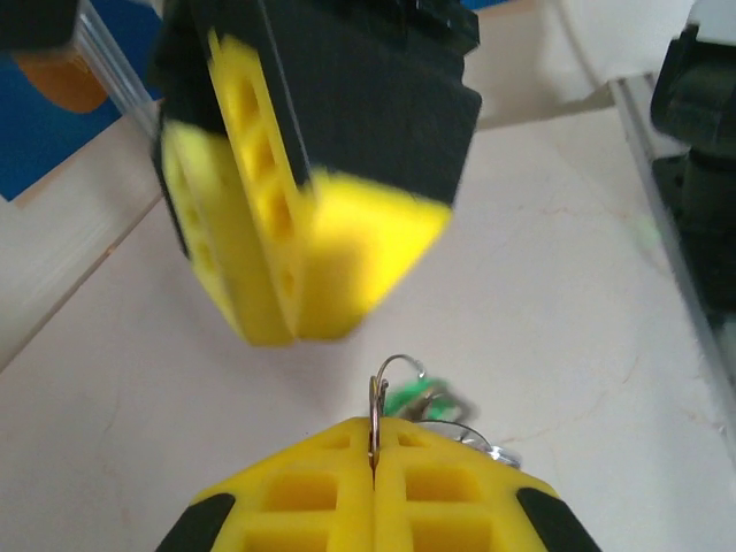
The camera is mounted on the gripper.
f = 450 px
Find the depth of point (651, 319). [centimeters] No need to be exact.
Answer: 32
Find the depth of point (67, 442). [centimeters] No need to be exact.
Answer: 41
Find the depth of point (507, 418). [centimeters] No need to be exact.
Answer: 30
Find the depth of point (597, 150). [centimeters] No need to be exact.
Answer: 48
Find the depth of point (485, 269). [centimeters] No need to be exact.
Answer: 41
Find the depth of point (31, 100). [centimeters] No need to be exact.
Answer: 63
